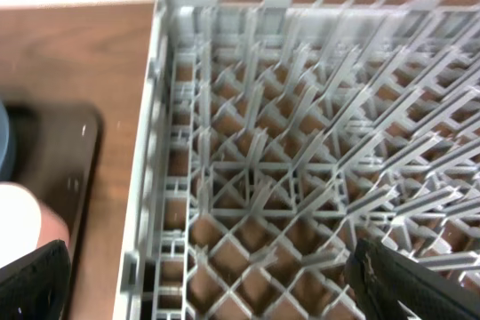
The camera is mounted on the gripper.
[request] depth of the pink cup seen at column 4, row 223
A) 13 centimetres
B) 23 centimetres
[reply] B
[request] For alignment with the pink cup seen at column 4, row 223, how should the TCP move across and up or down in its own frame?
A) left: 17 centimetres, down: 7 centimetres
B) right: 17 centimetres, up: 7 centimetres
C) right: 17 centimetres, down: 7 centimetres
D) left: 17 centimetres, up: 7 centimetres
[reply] A
